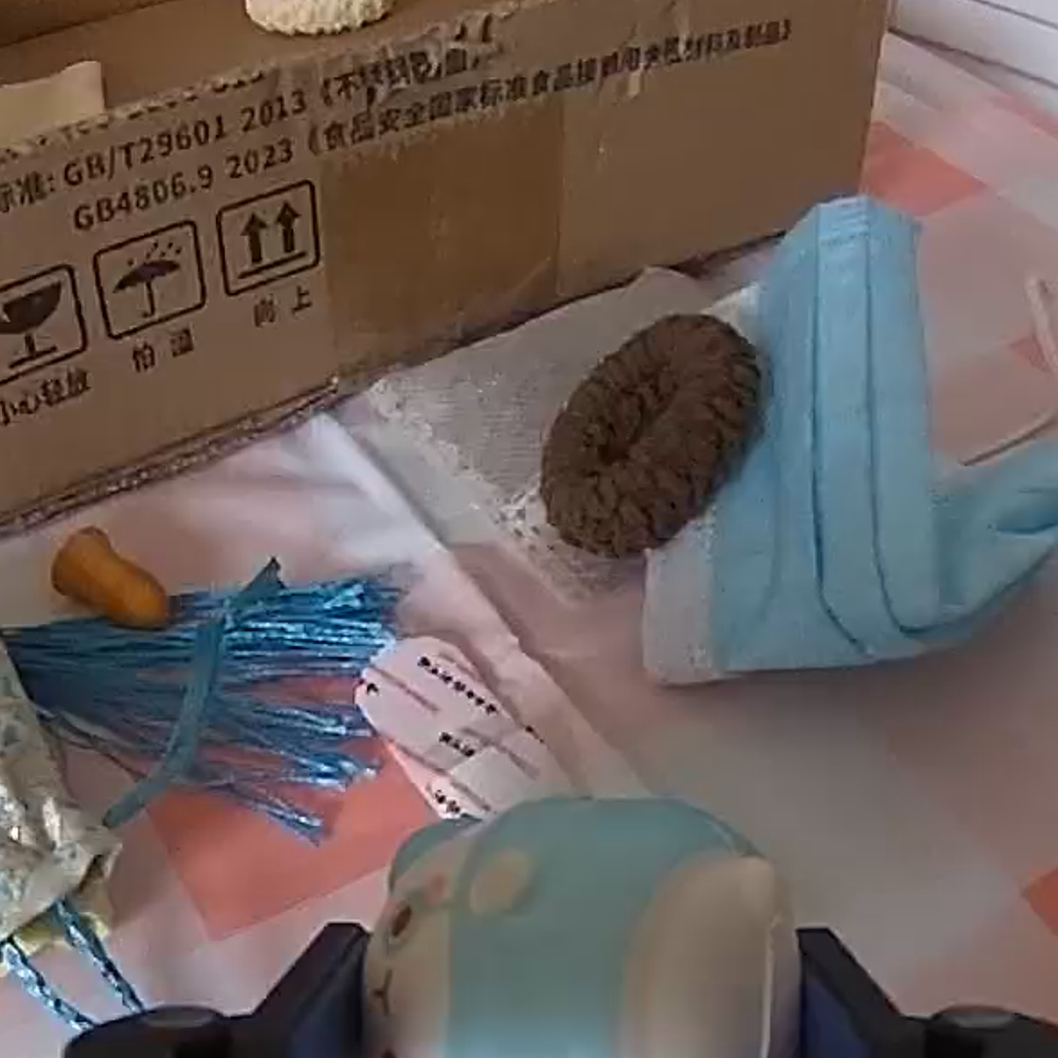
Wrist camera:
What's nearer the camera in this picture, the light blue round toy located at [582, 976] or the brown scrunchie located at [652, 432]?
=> the light blue round toy
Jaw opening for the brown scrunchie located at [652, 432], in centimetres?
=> 4.7 cm
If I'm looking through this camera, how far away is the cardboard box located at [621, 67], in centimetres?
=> 26.3 cm
